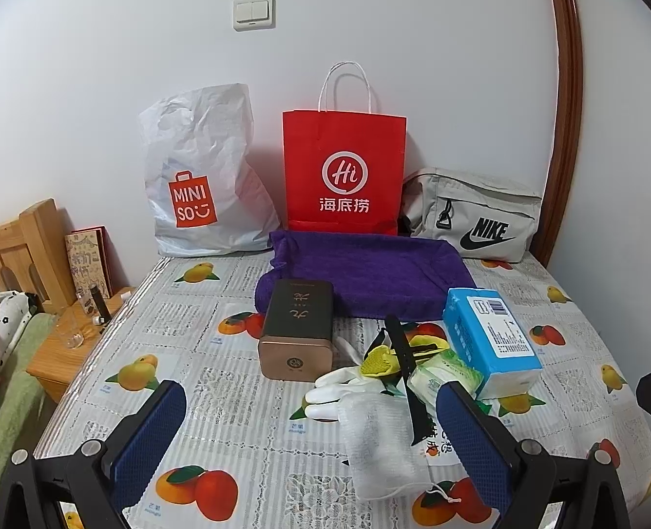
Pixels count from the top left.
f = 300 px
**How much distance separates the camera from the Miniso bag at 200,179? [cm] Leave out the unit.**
46.2

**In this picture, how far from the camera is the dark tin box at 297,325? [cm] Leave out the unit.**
32.4

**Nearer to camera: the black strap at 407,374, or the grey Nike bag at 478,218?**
black strap

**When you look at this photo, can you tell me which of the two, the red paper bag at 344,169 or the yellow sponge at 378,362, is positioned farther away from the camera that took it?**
red paper bag

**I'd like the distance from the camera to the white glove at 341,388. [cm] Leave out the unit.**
29.7

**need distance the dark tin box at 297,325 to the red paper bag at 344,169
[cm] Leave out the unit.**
33.8

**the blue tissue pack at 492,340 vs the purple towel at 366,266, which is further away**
purple towel

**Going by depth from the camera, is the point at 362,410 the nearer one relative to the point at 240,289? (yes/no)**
Yes.

